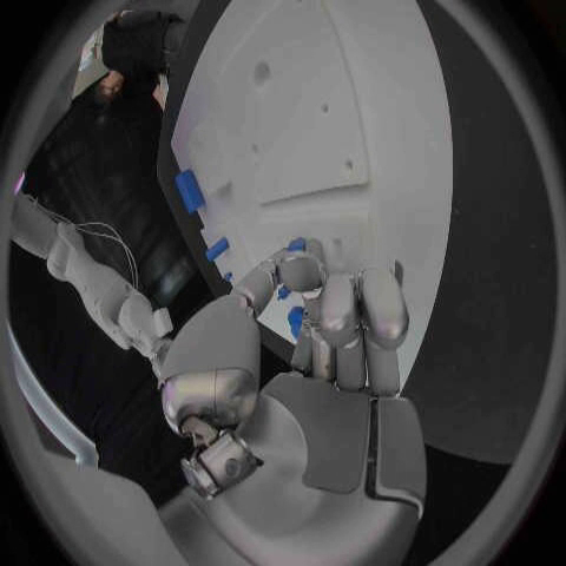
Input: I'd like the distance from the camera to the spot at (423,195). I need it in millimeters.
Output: 70 millimetres.
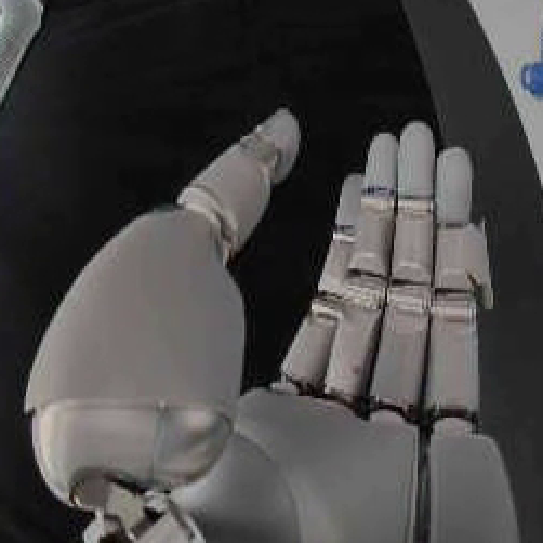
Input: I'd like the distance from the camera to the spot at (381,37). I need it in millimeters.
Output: 724 millimetres.
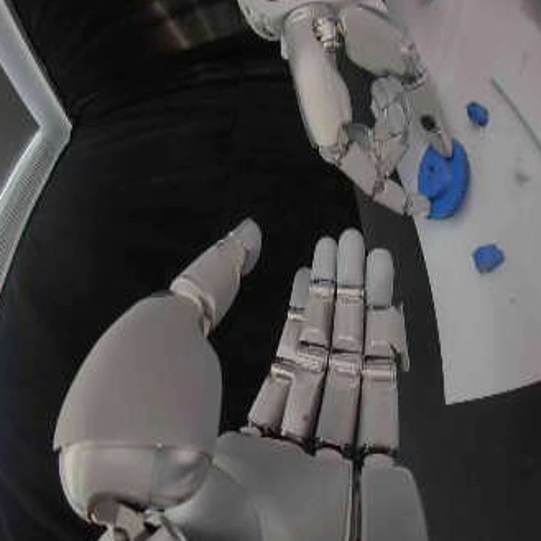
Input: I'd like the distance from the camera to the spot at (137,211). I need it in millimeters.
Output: 797 millimetres.
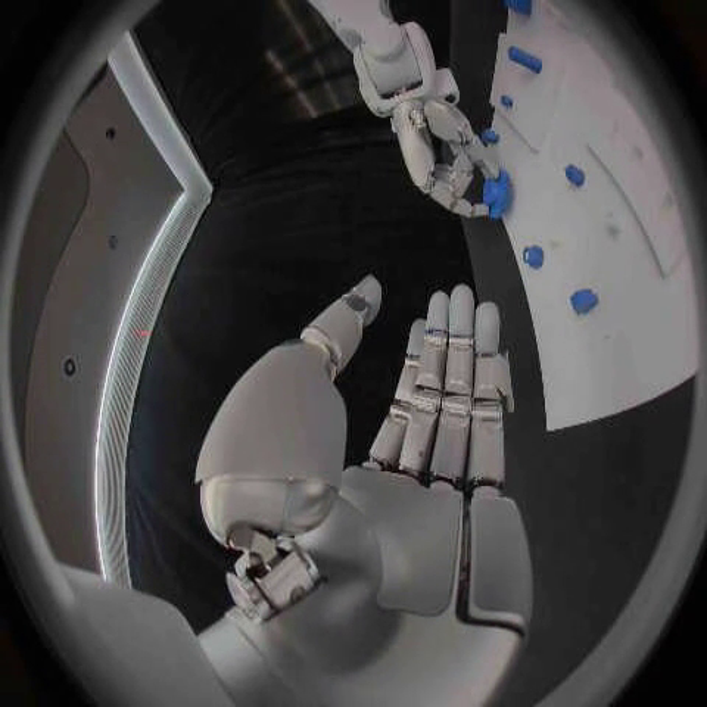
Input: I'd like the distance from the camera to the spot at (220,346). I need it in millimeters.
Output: 747 millimetres.
